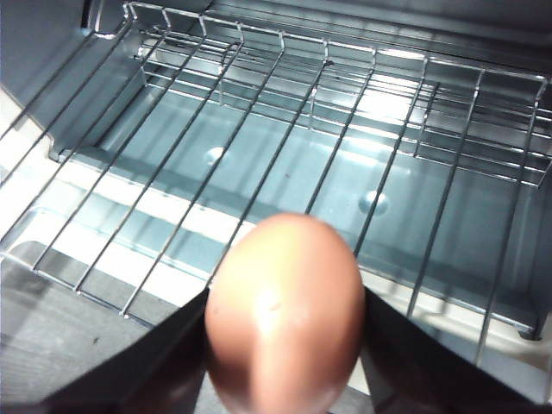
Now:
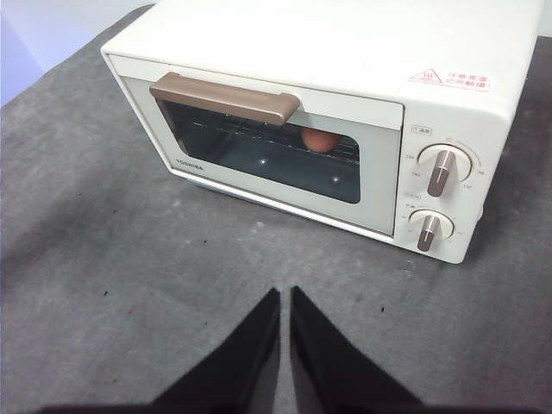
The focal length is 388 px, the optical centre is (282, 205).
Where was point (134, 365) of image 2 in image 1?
out of view
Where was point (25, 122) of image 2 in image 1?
out of view
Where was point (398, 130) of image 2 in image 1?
out of view
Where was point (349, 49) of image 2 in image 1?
out of view
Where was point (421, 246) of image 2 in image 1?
out of view
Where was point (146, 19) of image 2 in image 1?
out of view
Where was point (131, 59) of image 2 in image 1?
out of view
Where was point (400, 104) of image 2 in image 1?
out of view
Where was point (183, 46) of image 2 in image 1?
out of view
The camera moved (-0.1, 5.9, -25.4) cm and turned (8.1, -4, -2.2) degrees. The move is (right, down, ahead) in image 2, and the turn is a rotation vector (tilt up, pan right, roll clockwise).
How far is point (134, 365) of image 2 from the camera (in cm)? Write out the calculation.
Same point in image 1: out of view, so can't triangulate
Depth by eye ≈ 38.3 cm
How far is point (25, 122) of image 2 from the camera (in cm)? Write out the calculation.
Same point in image 1: out of view, so can't triangulate
Depth by eye ≈ 69.1 cm
